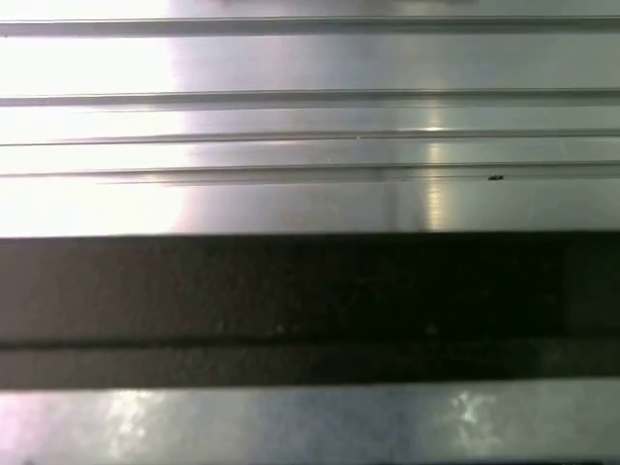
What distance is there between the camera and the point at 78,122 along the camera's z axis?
0.670 feet

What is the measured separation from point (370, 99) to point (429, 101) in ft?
0.106

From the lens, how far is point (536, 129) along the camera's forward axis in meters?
0.208

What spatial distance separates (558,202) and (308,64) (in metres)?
0.154

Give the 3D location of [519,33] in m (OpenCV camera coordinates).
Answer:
(0.114, -0.110, 0.206)

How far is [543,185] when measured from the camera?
8.13 inches

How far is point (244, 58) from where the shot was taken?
0.666 ft

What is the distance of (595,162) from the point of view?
0.683 feet

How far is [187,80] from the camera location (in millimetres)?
203

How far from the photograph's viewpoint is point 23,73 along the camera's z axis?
201 millimetres

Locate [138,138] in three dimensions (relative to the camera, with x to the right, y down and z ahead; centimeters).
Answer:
(-9.1, -5.3, 20.5)

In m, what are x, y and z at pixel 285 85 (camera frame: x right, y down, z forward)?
(-0.012, -0.080, 0.205)

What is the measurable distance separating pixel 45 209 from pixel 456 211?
217mm

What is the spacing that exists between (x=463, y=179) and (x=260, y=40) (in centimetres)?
13.1

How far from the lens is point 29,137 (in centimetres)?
20.3

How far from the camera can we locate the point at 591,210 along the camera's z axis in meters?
0.205

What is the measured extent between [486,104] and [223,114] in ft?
0.469

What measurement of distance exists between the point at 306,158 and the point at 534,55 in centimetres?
13.6
